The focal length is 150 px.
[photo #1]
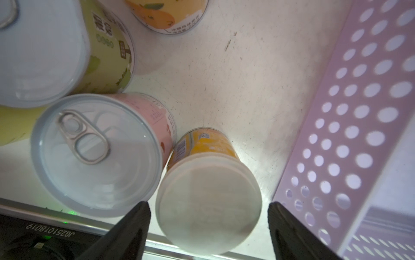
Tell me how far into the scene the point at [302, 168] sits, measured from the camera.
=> 14.0 cm
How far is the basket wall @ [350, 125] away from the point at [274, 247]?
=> 9.6 cm
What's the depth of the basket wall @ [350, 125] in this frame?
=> 10.6 cm
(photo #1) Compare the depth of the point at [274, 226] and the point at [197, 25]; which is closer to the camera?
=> the point at [274, 226]
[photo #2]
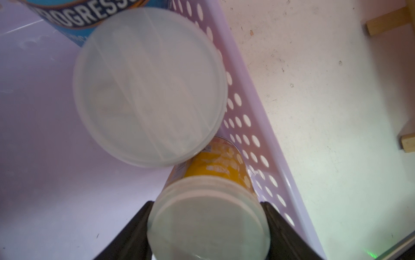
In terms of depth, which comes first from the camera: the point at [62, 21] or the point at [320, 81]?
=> the point at [62, 21]
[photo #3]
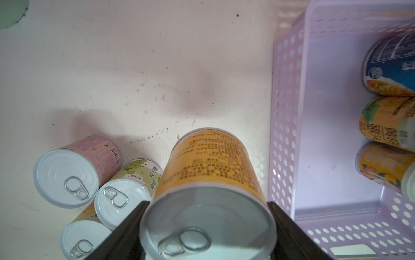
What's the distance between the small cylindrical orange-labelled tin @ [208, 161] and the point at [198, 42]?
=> 19.1 cm
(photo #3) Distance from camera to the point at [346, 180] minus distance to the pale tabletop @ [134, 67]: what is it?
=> 6.0 cm
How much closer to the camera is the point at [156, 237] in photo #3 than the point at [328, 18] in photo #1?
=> 6.7 cm
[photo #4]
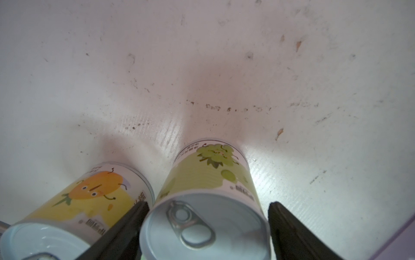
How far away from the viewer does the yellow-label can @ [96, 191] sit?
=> 10.8 cm
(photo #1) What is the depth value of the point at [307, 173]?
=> 13.4 cm
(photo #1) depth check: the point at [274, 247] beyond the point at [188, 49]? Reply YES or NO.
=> NO
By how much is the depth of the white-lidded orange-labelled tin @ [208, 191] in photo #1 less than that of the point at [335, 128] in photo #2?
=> 9.9 cm
